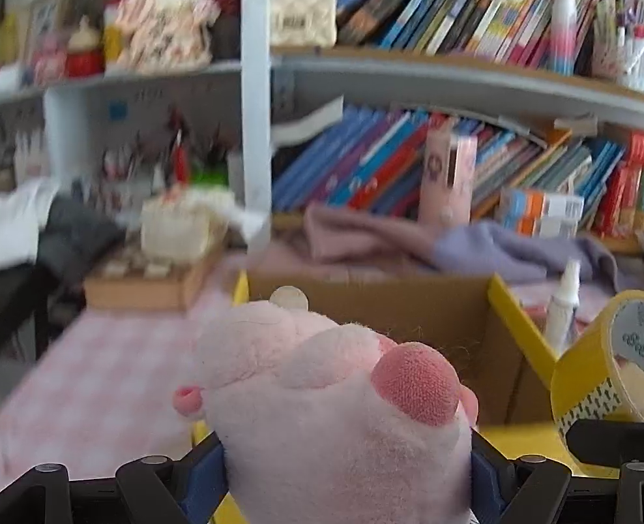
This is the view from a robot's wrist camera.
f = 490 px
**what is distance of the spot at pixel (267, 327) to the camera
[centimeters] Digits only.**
13

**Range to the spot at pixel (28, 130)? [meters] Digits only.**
0.87

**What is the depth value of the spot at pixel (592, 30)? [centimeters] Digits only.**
70

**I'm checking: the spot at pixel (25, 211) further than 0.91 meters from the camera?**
no

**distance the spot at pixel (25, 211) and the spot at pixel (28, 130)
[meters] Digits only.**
0.32

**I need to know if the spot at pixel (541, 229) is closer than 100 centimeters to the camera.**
yes

